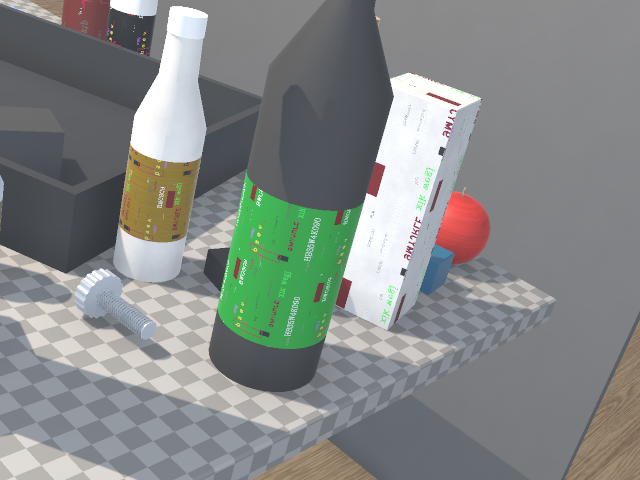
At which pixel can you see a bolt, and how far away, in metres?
(107, 300), 0.657 metres

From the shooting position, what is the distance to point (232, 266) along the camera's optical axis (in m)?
0.621

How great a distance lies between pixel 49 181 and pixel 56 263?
0.072 meters

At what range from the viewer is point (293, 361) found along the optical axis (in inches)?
24.99

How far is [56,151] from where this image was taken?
0.852 meters

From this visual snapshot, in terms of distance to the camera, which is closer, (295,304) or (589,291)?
(295,304)

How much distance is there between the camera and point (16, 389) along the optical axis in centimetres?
57.8

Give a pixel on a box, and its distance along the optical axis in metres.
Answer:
(406, 197), 0.715 metres

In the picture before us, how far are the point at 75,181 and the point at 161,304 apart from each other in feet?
0.763

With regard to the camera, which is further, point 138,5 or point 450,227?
point 138,5

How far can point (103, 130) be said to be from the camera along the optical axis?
101.9cm

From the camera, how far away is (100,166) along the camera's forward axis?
0.925 meters

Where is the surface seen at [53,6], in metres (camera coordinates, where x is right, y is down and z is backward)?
(-1.233, -1.080, -3.926)

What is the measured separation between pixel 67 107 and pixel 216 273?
42.3 cm

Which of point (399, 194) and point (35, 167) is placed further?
point (35, 167)

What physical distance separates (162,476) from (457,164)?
0.371 m

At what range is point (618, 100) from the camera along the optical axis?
1126 millimetres

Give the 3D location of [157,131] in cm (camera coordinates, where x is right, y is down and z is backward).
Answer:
(-13.0, -8.7, -68.1)

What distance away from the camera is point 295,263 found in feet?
1.946
